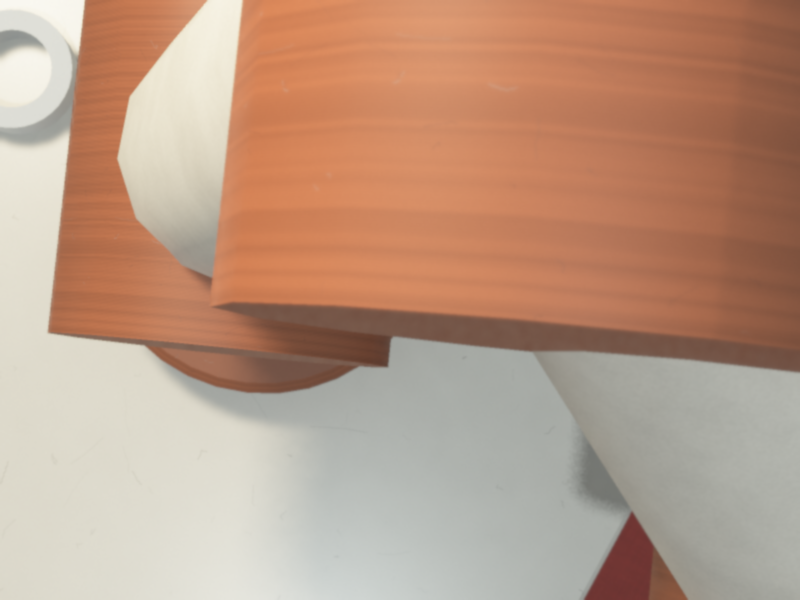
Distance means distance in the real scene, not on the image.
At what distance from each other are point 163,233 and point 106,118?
5.1 centimetres

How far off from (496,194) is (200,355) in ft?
1.729

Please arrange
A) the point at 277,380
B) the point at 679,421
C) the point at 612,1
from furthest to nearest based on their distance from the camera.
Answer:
1. the point at 277,380
2. the point at 679,421
3. the point at 612,1

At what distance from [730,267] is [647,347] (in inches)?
1.64

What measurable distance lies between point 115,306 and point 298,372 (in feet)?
0.689

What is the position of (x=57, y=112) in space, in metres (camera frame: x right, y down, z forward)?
(-0.141, -0.077, 0.773)

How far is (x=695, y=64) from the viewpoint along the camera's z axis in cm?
22.7

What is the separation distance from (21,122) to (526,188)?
56.8 cm

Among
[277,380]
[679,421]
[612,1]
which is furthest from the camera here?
[277,380]

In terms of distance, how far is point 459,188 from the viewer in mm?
230

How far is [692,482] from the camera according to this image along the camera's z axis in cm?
33.6

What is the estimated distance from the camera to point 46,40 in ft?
2.517

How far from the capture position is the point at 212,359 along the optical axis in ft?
2.445

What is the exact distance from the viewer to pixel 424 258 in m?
0.231

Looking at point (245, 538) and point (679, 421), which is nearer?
point (679, 421)

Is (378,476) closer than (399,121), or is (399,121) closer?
(399,121)

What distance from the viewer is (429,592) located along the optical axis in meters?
0.777

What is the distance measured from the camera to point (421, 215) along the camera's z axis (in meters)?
0.232

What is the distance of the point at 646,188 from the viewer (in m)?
0.226

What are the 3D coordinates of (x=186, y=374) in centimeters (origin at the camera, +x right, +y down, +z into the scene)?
(-8.5, 3.0, 74.8)

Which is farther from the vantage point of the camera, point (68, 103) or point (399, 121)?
point (68, 103)

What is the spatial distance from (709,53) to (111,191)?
341 millimetres

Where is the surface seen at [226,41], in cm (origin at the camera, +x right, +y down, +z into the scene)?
(-3.4, -5.1, 36.7)
